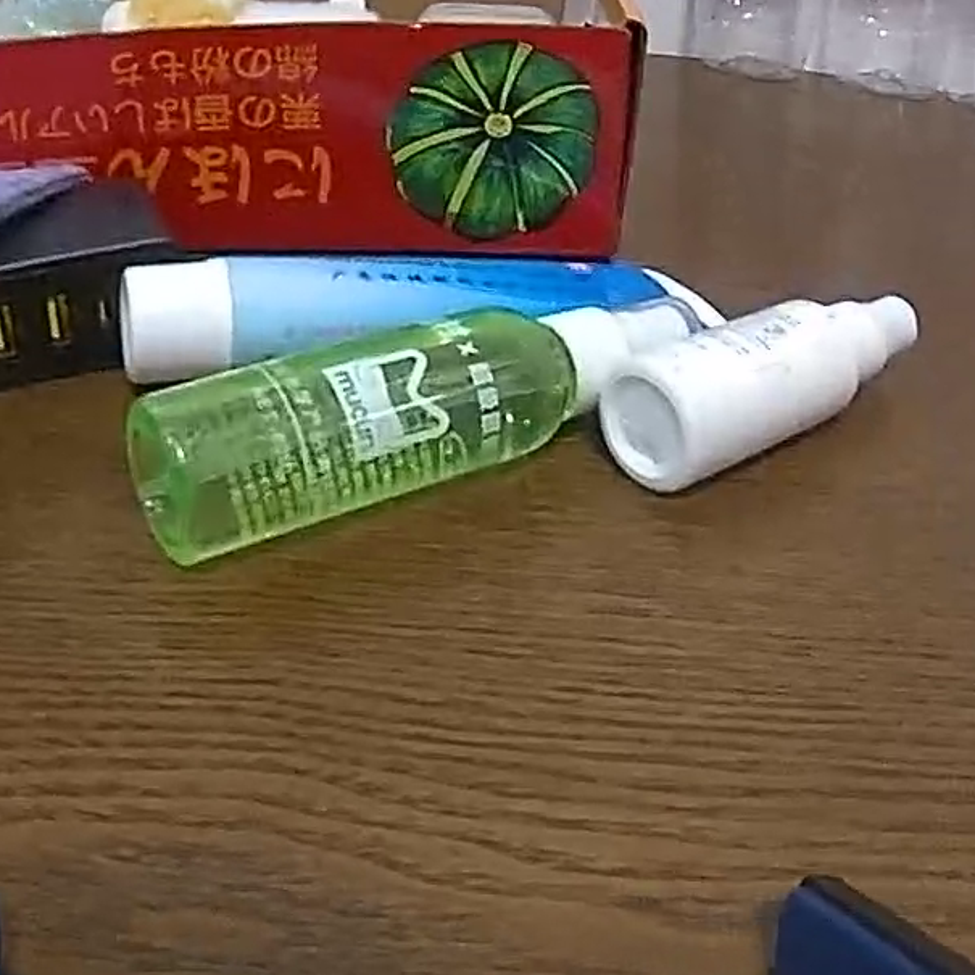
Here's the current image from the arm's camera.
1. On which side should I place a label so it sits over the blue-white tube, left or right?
left
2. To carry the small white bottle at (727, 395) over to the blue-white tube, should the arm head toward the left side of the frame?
yes
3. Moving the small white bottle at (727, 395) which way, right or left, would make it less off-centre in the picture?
left
